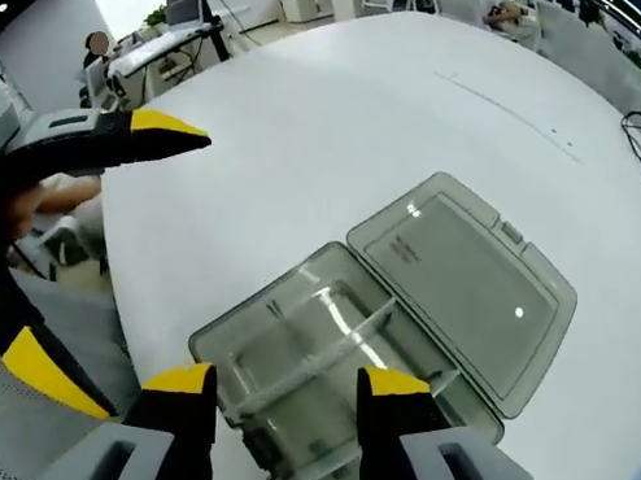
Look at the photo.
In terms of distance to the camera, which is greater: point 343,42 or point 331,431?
Point 343,42.
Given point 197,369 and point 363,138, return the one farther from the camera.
Point 363,138.
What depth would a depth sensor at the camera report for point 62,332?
About 15.3 cm.
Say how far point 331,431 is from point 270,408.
About 4.4 cm.
